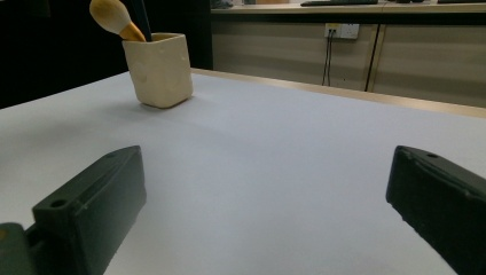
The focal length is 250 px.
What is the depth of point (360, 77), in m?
1.414
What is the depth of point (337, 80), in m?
1.476
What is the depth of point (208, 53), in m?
1.468
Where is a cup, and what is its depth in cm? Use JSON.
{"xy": [157, 59], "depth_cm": 37.6}
